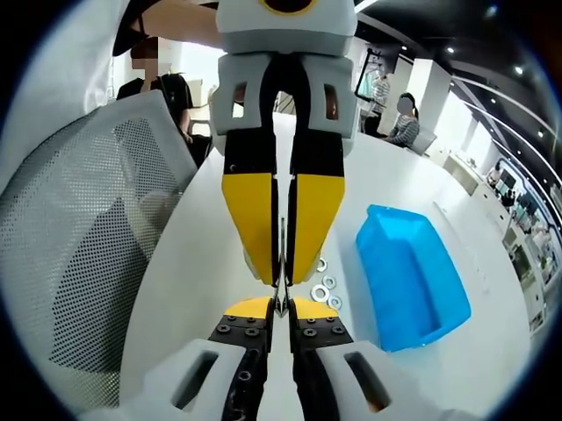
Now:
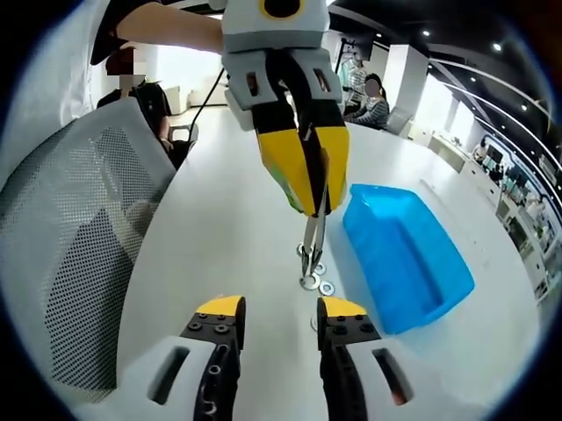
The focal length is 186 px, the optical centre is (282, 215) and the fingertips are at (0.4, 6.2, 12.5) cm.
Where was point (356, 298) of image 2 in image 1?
[359, 315]
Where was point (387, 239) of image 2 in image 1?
[396, 262]
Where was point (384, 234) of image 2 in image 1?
[393, 256]
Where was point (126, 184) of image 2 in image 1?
[145, 176]
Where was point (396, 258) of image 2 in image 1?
[402, 282]
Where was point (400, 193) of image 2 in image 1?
[412, 216]
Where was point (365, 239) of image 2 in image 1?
[375, 260]
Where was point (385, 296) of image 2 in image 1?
[387, 315]
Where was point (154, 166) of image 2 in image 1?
[176, 160]
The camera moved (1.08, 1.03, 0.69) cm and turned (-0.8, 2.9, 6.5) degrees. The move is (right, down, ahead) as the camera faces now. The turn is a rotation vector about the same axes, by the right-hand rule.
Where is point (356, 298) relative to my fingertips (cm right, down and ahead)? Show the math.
In image 1: (359, 315)
Lens distortion: too large to triangulate
Depth ≈ 15.6 cm
Right of the camera ≈ 7.1 cm
Down from the camera ≈ 8.1 cm
From the fingertips = (right, down, depth) − fingertips = (7.1, 8.1, 15.6) − (0.4, 6.2, 12.5) = (6.7, 1.9, 3.1) cm
Between the fingers? no
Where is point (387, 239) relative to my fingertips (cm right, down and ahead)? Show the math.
In image 1: (396, 262)
Lens distortion: too large to triangulate
Depth ≈ 14.7 cm
Right of the camera ≈ 9.5 cm
Down from the camera ≈ 2.2 cm
From the fingertips = (right, down, depth) − fingertips = (9.5, 2.2, 14.7) − (0.4, 6.2, 12.5) = (9.1, -4.0, 2.2) cm
Between the fingers? no
